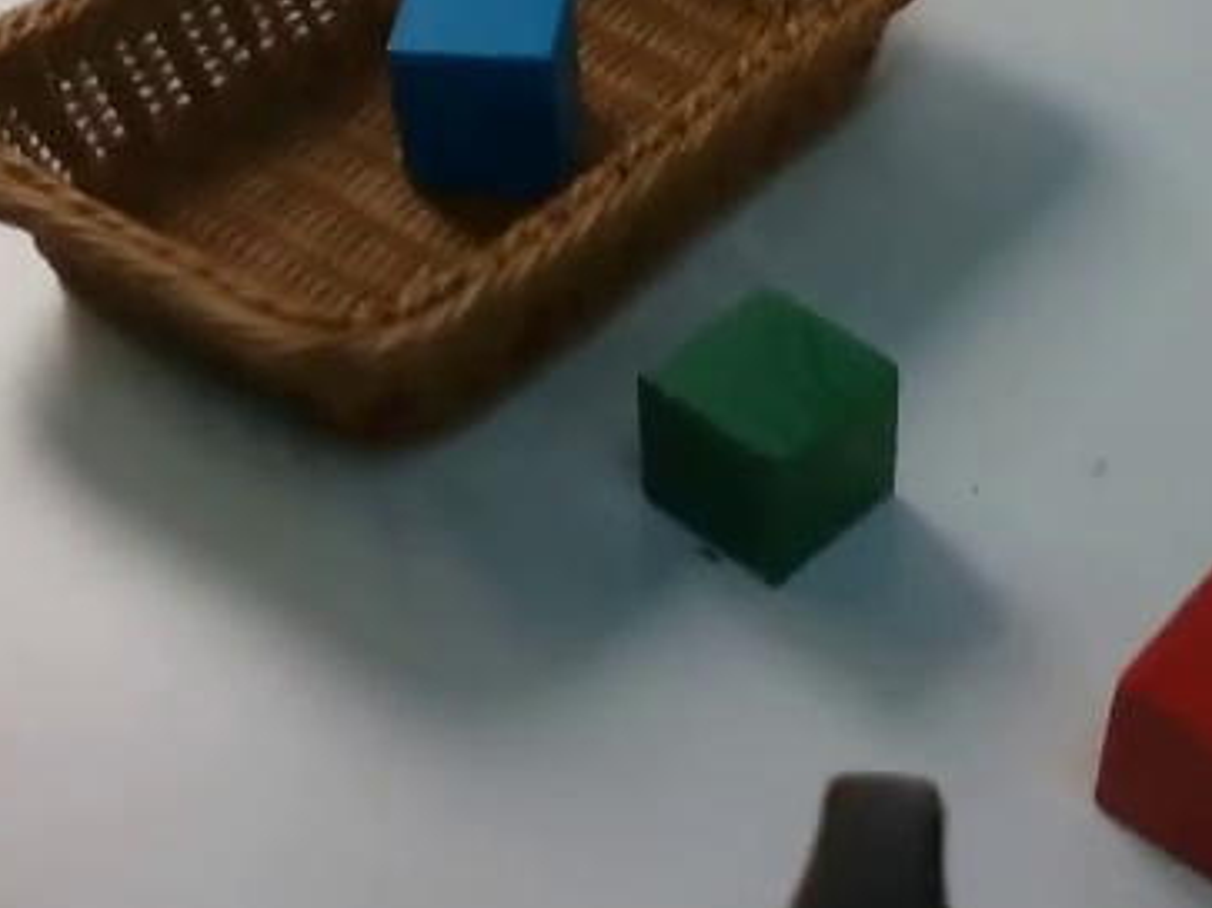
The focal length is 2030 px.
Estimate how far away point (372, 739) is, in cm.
50.5
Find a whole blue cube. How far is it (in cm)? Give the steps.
Position in the image: (479, 41)
Endpoints: (392, 80), (579, 80)
Size in pixels = 579 - 392 = 187 px
Actual size: about 5.7 cm
Depth = focal length * actual size / size in pixels = 2030 * 5.7 / 187 = 61.9 cm
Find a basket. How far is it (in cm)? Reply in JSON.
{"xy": [175, 118], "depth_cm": 64.5}
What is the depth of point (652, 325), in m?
0.61
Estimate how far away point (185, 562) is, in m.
0.54
